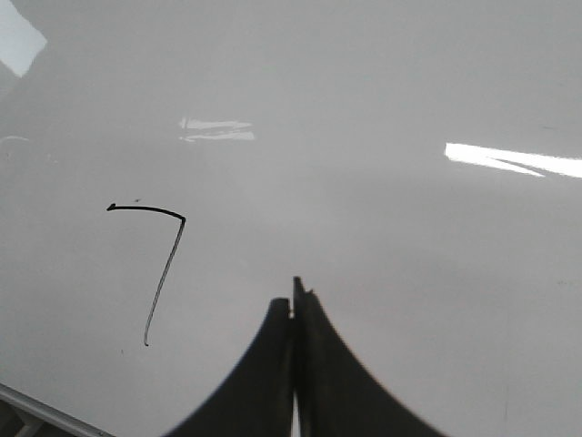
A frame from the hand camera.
Question: How far off is the spot at pixel (95,331) from whoever took this picture? Report lengths in m. Round it.
Answer: 0.47 meters

Question: How far off is the spot at pixel (447,238) from whoever took this picture? Report lengths in m. Round it.
Answer: 0.33 meters

Question: How far off is the spot at pixel (75,252) from whoever took this picture? Report lengths in m. Round it.
Answer: 0.47 meters

Question: How far off is the spot at pixel (136,141) from whoever took this picture? Report lengths in m. Round it.
Answer: 0.43 meters

Question: How far off is the spot at pixel (429,279) from whoever took this picture? Report lengths in m. Round it.
Answer: 0.34 meters

